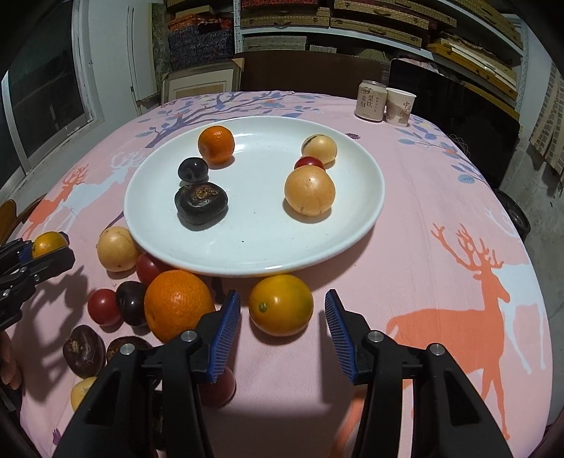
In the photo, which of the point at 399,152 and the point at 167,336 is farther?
the point at 399,152

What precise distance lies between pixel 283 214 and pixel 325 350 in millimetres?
117

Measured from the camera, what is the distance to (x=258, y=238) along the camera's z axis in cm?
17.0

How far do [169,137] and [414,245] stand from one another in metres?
0.413

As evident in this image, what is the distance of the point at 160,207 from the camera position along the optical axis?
0.618ft

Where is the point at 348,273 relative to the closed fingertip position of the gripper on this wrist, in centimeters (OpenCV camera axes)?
(4.8, -1.2, 2.8)

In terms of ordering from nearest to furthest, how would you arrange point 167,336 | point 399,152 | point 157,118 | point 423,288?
point 167,336, point 423,288, point 399,152, point 157,118

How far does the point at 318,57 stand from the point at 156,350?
1394 millimetres

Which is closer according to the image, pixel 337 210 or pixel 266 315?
pixel 266 315

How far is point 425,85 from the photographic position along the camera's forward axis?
65.86 inches

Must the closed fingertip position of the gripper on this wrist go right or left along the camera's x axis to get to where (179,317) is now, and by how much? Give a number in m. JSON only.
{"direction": "left", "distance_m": 0.054}

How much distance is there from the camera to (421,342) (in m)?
0.118

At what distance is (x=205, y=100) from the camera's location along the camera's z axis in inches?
19.41

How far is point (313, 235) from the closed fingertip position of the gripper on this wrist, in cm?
6.3

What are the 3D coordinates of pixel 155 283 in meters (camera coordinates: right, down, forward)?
(-0.070, 0.024, 0.103)

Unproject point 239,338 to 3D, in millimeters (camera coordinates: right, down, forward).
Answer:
(-28, 62, 127)

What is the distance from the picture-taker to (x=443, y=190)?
9.15 inches

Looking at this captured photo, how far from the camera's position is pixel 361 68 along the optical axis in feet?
2.891

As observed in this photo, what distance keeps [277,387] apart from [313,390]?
0.021m

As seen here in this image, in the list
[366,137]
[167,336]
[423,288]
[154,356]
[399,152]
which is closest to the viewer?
[154,356]

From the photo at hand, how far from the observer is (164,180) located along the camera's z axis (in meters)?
0.214

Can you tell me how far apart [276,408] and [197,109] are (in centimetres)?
57.6

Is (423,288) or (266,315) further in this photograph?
(423,288)

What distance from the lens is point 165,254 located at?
4.89 inches

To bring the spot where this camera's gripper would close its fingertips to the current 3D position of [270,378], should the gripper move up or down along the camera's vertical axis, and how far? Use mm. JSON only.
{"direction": "down", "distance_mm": 45}

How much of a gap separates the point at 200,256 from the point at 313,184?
10.3cm

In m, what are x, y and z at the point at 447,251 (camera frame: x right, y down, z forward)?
(0.161, 0.011, 0.168)
